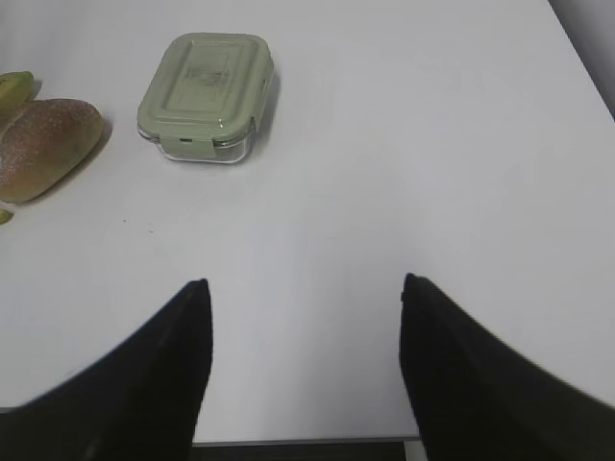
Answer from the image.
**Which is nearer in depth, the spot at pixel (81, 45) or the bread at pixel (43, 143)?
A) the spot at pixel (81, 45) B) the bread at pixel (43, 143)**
B

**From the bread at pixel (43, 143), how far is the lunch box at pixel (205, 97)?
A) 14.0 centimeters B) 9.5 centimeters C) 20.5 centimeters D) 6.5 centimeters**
A

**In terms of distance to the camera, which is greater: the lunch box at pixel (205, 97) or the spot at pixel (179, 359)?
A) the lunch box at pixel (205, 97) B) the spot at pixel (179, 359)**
A

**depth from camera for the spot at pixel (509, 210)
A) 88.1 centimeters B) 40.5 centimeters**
B

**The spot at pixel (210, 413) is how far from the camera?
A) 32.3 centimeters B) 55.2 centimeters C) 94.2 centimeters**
A

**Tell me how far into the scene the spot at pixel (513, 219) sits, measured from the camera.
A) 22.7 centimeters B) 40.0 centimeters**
B

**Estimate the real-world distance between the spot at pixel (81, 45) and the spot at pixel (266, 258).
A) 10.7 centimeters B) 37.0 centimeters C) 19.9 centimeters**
B

